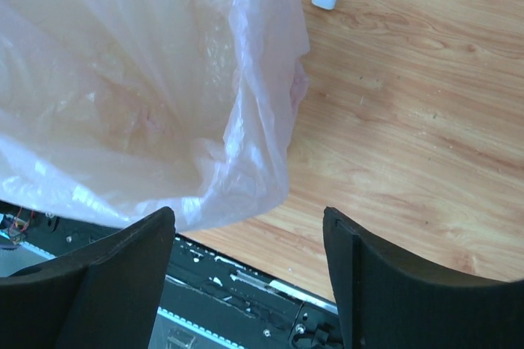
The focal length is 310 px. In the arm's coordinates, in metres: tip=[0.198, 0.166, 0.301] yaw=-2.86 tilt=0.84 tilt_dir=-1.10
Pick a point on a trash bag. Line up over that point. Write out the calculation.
Trash bag: pixel (127, 98)
Spot straight below the gripper: (263, 202)
Gap right in the picture ≈ -0.174 m
Gap up in the picture ≈ 0.090 m
Picture right, in the arm's axes = (cos(yaw), sin(yaw)) = (cos(-2.86), sin(-2.86)) = (-0.961, -0.278)
Picture up, in the arm's axes = (-sin(yaw), cos(yaw)) = (0.278, -0.961)
Move = gap right · picture right + gap up · picture up = -0.174 · (-0.961, -0.278) + 0.090 · (0.278, -0.961) = (0.192, -0.038) m
Goal = tip + move = (0.198, 0.166) + (0.192, -0.038) = (0.390, 0.128) m
Distance to move = √(0.192² + (-0.038)²) = 0.196 m
Lined up to begin with (within 0.02 m)? 0.196 ≥ 0.02, so no
